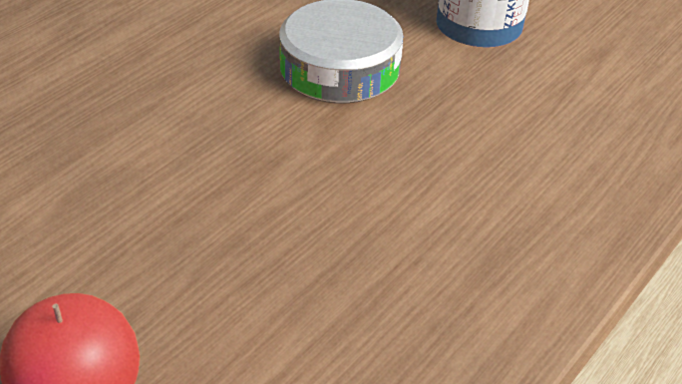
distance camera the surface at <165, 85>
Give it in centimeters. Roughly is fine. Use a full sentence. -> The surface at <165, 85> sits 63 centimetres from the camera.
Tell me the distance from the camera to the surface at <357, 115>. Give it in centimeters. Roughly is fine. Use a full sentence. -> The distance between the camera and the surface at <357, 115> comes out to 61 centimetres.
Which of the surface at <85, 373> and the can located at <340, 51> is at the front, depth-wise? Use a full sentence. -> Between the surface at <85, 373> and the can located at <340, 51>, the one that comes first in depth is the surface at <85, 373>.
